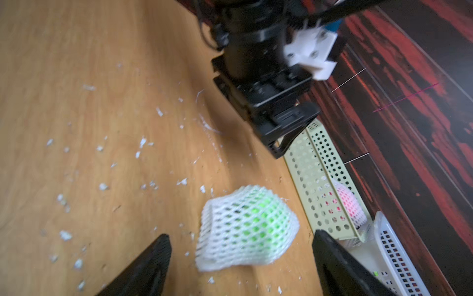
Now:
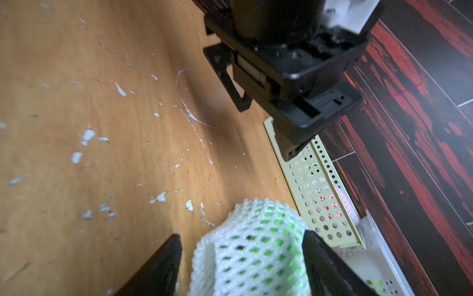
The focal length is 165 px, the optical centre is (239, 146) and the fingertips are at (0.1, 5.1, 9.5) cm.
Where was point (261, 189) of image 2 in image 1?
[264, 184]
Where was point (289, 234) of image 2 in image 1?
[265, 206]
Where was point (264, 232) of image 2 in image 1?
[245, 202]
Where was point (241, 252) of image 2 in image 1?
[227, 212]
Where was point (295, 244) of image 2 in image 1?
[269, 213]
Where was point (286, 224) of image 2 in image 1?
[263, 200]
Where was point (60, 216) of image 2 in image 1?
[131, 185]
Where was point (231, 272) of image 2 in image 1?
[220, 222]
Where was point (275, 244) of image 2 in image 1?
[252, 210]
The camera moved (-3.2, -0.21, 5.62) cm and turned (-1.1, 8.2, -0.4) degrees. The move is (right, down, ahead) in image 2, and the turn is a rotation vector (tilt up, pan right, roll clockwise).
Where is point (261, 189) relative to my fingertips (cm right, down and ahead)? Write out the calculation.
Same point in image 1: (264, 184)
Lens distortion: small
Without the rotation = (264, 184) rotated by (1.1, -8.2, 0.4) degrees = (240, 180)
Disparity in x = 240 − 261 = -21 px
Pixels from centre = 240 − 239 = 1 px
Depth = (focal length × move right − pixels from centre × move ahead) / disparity = (165 × (-3.2) − 1 × 5.62) / (-21) = (-528 − 5.62) / (-21) = -533.62 / (-21) = 25.4 cm
Right of the camera ≈ 3.4 cm
Down from the camera ≈ 6.2 cm
Offset = (right, down, depth) − fingertips = (3.4, 6.2, 25.4) − (0.1, 5.1, 9.5) = (3.3, 1.1, 15.9) cm
Between the fingers? no
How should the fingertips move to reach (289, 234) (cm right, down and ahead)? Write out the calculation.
Same point in image 1: (265, 206)
Lens distortion: small
Without the rotation = (265, 206) rotated by (1.1, -8.2, 0.4) degrees = (241, 202)
Disparity in x = 241 − 289 = -48 px
Pixels from centre = 241 − 239 = 2 px
Depth = (focal length × move right − pixels from centre × move ahead) / disparity = (165 × (-3.2) − 2 × 5.62) / (-48) = (-528 − 11.24) / (-48) = -539.24 / (-48) = 11.2 cm
Right of the camera ≈ 3.4 cm
Down from the camera ≈ 5.6 cm
Offset = (right, down, depth) − fingertips = (3.4, 5.6, 11.2) − (0.1, 5.1, 9.5) = (3.3, 0.5, 1.7) cm
Between the fingers? maybe
